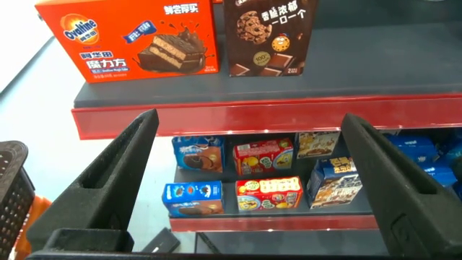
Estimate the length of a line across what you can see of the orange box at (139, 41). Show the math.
Physical size ≈ 16.7 cm
Opposite edges: (59, 41), (215, 41)
Size in pixels = 215 − 59 = 156 px
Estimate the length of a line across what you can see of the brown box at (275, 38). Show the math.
Physical size ≈ 8.3 cm
Opposite edges: (227, 38), (309, 38)
Size in pixels = 309 − 227 = 82 px
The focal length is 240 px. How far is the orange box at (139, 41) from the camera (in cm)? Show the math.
Distance from the camera = focal length × physical size / size in pixels = 240 × 16.7 / 156 = 25.7 cm
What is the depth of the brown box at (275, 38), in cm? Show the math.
Distance from the camera = focal length × physical size / size in pixels = 240 × 8.3 / 82 = 24.3 cm
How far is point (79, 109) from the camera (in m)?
0.274
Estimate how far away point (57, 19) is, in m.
0.239
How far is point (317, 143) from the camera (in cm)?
62.0
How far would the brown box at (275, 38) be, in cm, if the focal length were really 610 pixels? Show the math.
Distance from the camera = focal length × physical size / size in pixels = 610 × 8.3 / 82 = 61.7 cm
